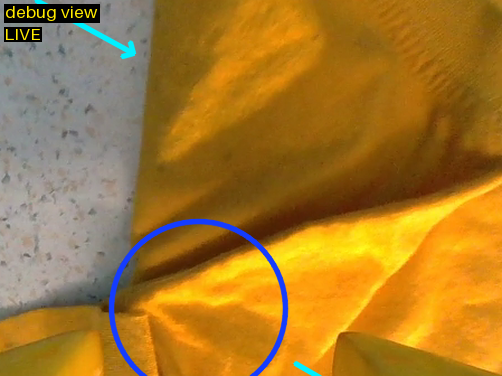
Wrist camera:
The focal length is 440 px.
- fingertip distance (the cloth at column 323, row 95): 8.3 centimeters
